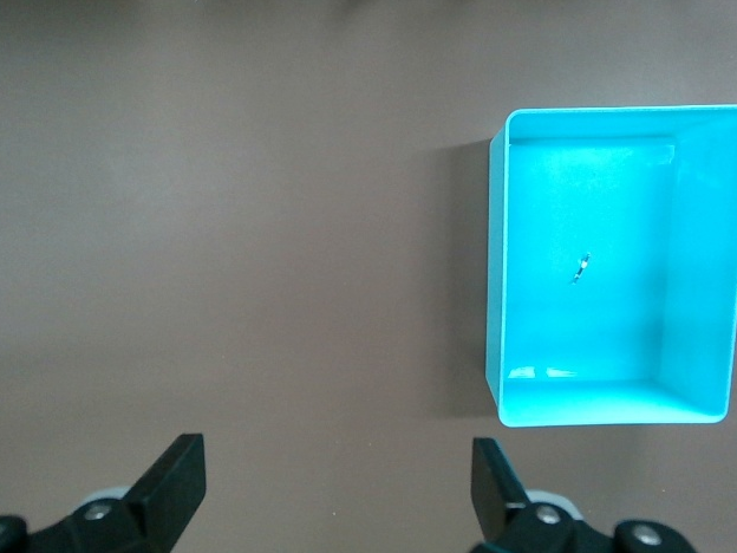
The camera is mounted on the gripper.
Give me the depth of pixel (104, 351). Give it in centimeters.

around 58.0 centimeters

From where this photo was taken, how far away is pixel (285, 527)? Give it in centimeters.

around 61.0 centimeters

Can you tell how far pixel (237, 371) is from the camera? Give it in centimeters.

around 58.1 centimeters

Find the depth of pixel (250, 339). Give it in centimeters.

around 57.5 centimeters

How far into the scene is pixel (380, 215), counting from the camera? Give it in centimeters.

around 55.2 centimeters

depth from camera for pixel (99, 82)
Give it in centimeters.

around 53.6 centimeters

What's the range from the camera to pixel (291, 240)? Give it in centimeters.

around 55.7 centimeters

